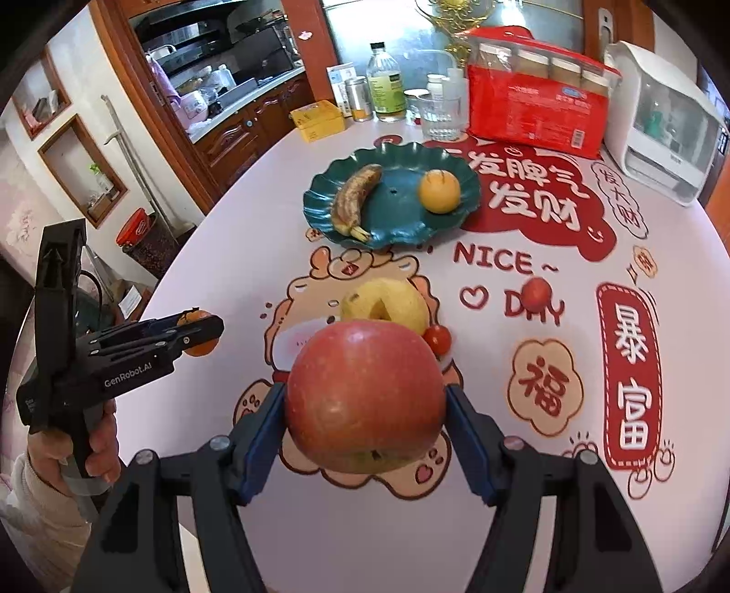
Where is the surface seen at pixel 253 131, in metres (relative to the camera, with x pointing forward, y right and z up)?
(1.269, -0.655, 1.063)

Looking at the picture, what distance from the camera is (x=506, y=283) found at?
0.873ft

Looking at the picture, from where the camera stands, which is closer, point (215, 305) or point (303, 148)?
point (215, 305)

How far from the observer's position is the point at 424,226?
1.031 feet

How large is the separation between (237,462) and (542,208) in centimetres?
41.8

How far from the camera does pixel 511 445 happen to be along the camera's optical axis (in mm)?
69

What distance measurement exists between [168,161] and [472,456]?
54.78 inches

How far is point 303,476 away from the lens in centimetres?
21.0

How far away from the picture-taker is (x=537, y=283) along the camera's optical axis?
0.735ft

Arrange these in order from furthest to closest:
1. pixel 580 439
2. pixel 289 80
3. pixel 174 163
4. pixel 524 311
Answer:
pixel 289 80 → pixel 174 163 → pixel 524 311 → pixel 580 439

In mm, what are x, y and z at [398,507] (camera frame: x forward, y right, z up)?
(184, 26, -156)

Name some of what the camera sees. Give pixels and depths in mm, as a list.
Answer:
- apple [365, 395]: 87 mm

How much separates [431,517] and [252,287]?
1.049ft

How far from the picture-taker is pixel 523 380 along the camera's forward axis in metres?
0.21

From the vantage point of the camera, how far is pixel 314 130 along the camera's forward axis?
0.51 meters

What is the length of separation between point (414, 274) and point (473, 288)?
0.214 ft

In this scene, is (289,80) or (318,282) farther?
(289,80)

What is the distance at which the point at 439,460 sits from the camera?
198 mm
